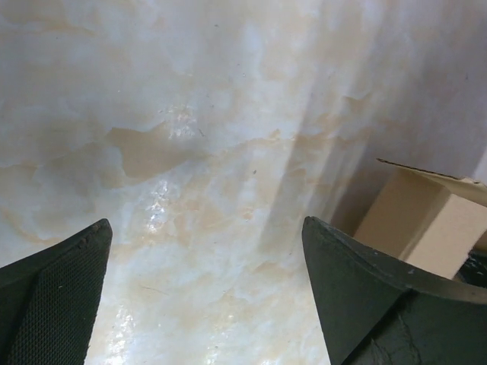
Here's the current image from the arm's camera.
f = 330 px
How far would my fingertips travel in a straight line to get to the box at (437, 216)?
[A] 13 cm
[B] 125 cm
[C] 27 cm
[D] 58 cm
[A] 13 cm
